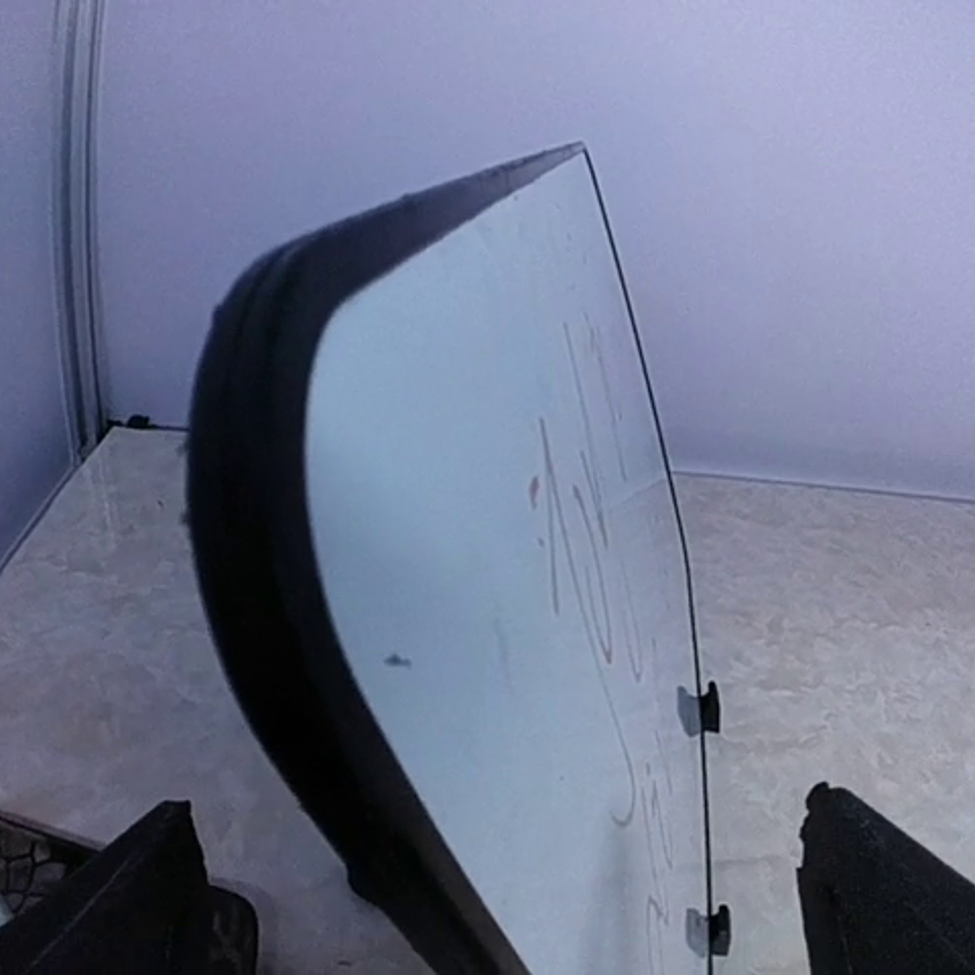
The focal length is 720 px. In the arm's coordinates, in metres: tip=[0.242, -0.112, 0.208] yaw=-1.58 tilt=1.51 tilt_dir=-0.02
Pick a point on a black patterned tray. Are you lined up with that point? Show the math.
Black patterned tray: at (15, 854)
Where the gripper would land, going straight down: below the picture
Error right in the picture ≈ -0.179 m
Error up in the picture ≈ 0.068 m
Picture right, in the arm's axes = (cos(yaw), sin(yaw)) = (cos(-1.58), sin(-1.58)) = (-0.009, -1.000)
Picture up, in the arm's axes = (-sin(yaw), cos(yaw)) = (1.000, -0.009)
Move = error right × picture right + error up × picture up = -0.179 × (-0.009, -1.000) + 0.068 × (1.000, -0.009) = (0.070, 0.178) m
Goal = tip + move = (0.242, -0.112) + (0.070, 0.178) = (0.312, 0.066) m
Length of the move = √(0.070² + 0.178²) = 0.191 m
Lined up (within 0.02 m)? 0.191 ≥ 0.02, so no
